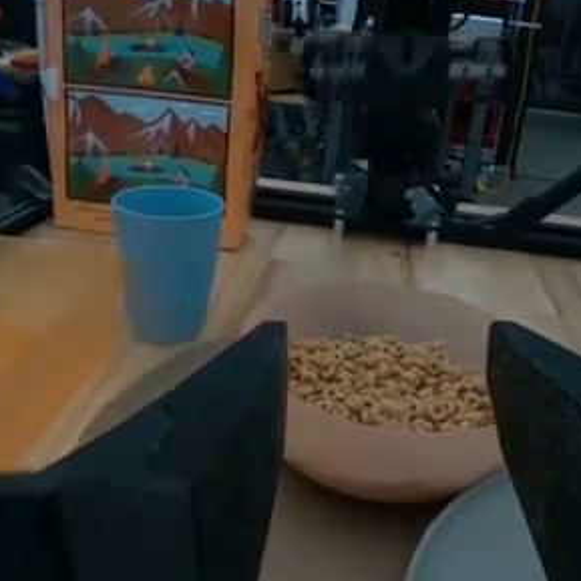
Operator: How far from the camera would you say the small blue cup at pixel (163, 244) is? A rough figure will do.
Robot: 44 cm
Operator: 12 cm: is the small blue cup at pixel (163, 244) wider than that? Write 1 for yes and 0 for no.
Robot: 0
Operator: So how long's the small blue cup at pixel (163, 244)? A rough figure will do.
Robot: 12 cm
